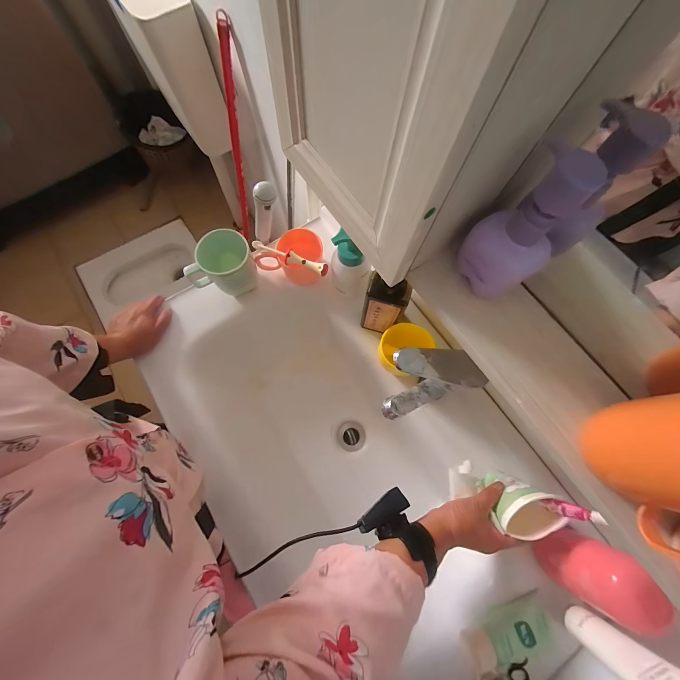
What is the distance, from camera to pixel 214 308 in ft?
1.84

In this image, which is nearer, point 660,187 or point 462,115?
point 462,115

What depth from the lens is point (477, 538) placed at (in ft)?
1.25

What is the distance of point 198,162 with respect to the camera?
1.42m

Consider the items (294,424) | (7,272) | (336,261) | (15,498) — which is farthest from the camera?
(7,272)

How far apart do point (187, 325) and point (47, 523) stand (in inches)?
16.63

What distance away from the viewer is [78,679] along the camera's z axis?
0.14m

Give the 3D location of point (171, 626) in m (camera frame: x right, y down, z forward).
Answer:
(-0.109, 0.185, 0.190)

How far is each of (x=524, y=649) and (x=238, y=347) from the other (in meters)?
0.64

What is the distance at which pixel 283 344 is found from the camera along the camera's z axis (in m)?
0.62

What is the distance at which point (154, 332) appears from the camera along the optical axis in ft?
1.71

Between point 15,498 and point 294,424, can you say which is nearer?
point 15,498

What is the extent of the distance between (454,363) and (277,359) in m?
0.39

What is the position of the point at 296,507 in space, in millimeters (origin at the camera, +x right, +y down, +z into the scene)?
(-88, 338, 595)

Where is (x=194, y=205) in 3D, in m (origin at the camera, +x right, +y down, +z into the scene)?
(-0.849, -0.784, 1.720)

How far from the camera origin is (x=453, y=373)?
34.2 centimetres

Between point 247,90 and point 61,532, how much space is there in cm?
102.1

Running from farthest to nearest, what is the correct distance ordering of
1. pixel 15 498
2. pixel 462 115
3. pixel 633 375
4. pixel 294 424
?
pixel 294 424
pixel 633 375
pixel 15 498
pixel 462 115

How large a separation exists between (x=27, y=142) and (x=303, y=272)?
5.240 feet

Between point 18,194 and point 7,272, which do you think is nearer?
point 18,194

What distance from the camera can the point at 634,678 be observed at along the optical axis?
309 mm

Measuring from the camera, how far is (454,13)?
122 millimetres
